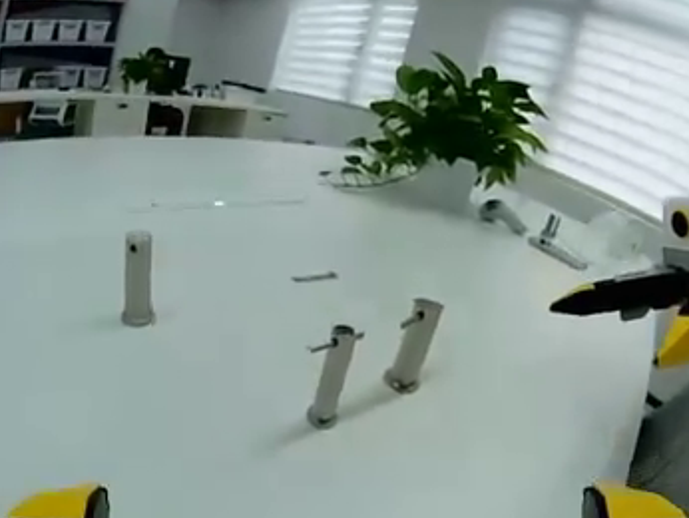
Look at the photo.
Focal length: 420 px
Which of the spot at pixel (588, 357) and the spot at pixel (24, 42) is at the greater distance from the camera? The spot at pixel (24, 42).
Which of the spot at pixel (154, 435) and the spot at pixel (136, 200) is at the greater distance from the camera? The spot at pixel (136, 200).
Which of the spot at pixel (28, 136) and the spot at pixel (377, 273) is at the greater distance from the camera? The spot at pixel (28, 136).
distance the spot at pixel (136, 200) and the spot at pixel (154, 435)
Report lengths in cm. 41.5 cm.
Camera distance of the spot at pixel (331, 54), in cm? 356.2 cm.
